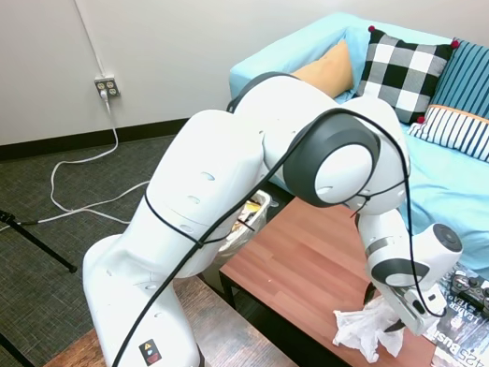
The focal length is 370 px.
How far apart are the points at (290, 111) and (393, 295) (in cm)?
60.3
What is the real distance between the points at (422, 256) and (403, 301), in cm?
18.7
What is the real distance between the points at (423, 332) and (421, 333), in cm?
0.6
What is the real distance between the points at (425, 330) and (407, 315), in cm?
5.1
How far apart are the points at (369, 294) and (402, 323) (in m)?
0.11
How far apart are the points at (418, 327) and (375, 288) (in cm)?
13.9
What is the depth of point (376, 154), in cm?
38.2
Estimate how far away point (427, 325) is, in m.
0.77
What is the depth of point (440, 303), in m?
0.77
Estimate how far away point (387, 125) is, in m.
0.45
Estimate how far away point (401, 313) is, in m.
0.83
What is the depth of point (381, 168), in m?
0.47
